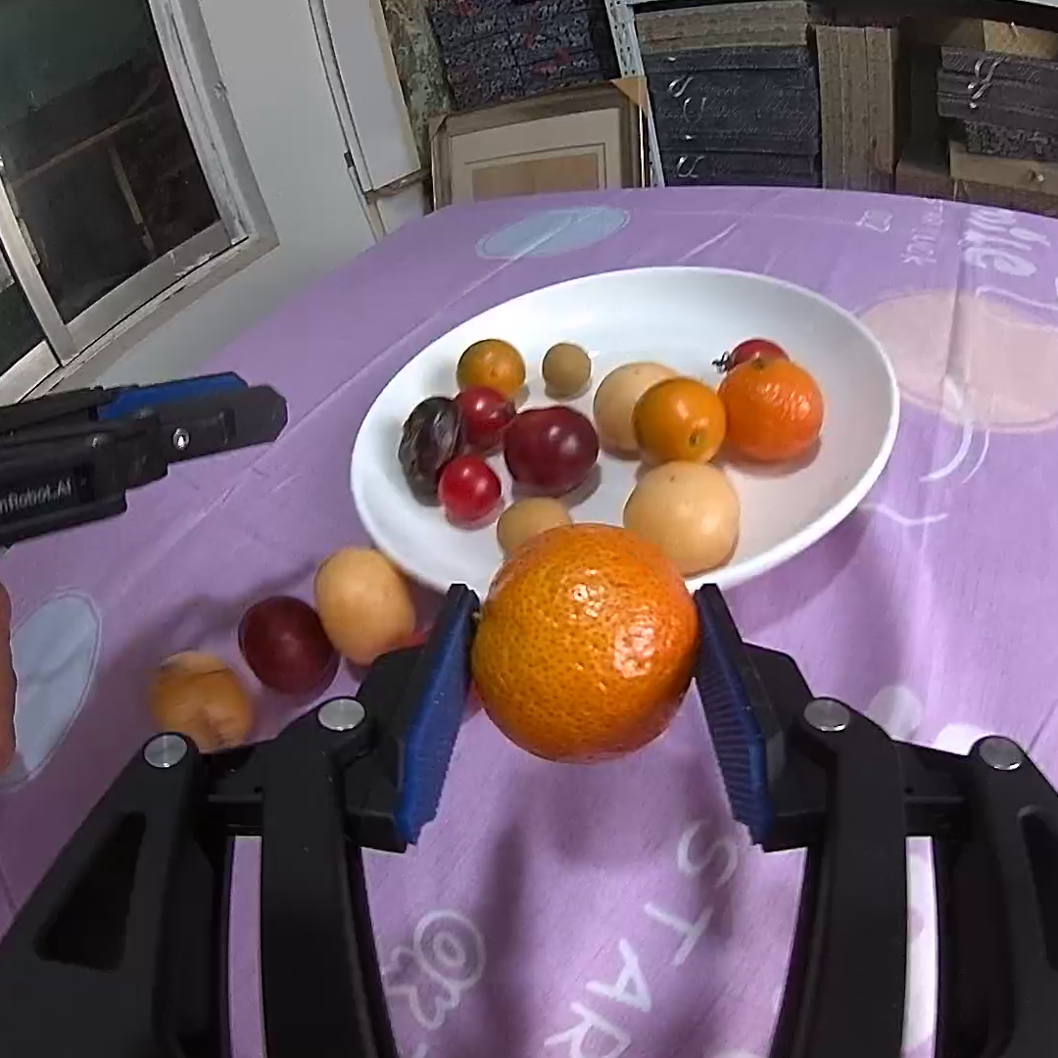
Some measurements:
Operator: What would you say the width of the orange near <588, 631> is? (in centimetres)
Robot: 4.0 cm
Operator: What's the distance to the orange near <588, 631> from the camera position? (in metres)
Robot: 0.098 m
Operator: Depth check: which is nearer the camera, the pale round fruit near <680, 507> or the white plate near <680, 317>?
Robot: the pale round fruit
